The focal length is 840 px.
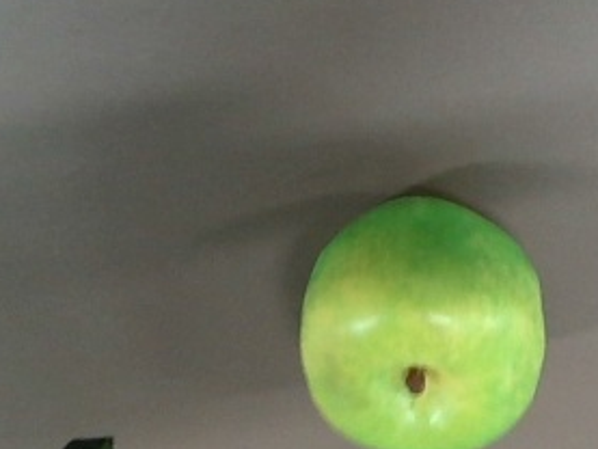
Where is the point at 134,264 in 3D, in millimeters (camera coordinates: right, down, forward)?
(-60, 14, 325)

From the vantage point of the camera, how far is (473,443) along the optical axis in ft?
0.889

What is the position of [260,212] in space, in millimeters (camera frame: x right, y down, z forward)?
(-13, -5, 308)

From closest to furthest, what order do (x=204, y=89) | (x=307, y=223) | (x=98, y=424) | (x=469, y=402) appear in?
1. (x=469, y=402)
2. (x=204, y=89)
3. (x=307, y=223)
4. (x=98, y=424)

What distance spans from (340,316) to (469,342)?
4.1cm

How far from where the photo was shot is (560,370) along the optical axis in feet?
1.082

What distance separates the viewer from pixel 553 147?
0.917 ft

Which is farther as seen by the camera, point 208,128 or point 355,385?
point 208,128

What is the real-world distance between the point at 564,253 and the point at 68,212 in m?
0.181

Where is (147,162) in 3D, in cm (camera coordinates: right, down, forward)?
(-5.2, -2.2, 30.2)

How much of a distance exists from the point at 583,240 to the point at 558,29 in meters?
0.083

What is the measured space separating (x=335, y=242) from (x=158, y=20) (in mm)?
93

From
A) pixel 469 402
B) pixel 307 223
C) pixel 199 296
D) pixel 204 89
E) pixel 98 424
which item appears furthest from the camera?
pixel 98 424

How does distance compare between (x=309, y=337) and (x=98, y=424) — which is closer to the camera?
(x=309, y=337)

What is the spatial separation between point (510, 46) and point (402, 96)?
0.040m

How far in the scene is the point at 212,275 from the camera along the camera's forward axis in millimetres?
324

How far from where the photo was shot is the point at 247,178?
0.300 m

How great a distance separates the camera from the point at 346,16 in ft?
0.868

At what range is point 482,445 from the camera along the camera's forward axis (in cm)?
27.2

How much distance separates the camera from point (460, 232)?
0.883ft

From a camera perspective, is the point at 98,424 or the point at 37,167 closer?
the point at 37,167

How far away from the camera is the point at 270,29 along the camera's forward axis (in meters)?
0.270

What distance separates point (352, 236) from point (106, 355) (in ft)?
0.416
